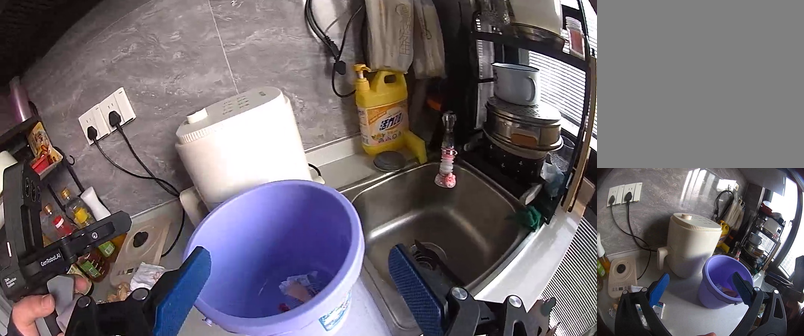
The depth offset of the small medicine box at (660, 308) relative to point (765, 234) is -31.6 cm.
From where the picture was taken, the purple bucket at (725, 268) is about 33.5 cm away.
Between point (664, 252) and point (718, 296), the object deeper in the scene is point (664, 252).
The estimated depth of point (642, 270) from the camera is 31.2 cm.
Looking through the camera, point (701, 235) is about 24.7 cm away.
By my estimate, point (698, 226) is 23.1 cm from the camera.
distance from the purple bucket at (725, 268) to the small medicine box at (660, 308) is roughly 30.9 cm
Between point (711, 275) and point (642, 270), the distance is 33.4 cm.
